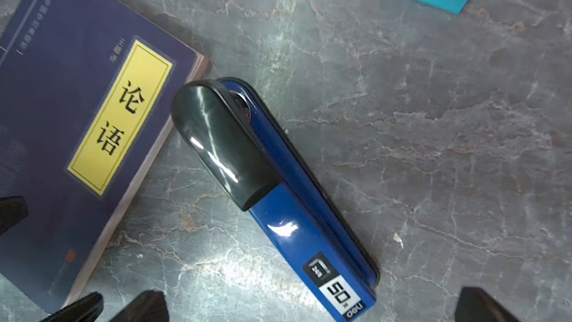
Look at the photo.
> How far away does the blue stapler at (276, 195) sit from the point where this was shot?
The distance between the lens and the blue stapler at (276, 195) is 15.7 cm.
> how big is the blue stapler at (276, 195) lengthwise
The span of the blue stapler at (276, 195) along its longest direction is 14.2 cm.
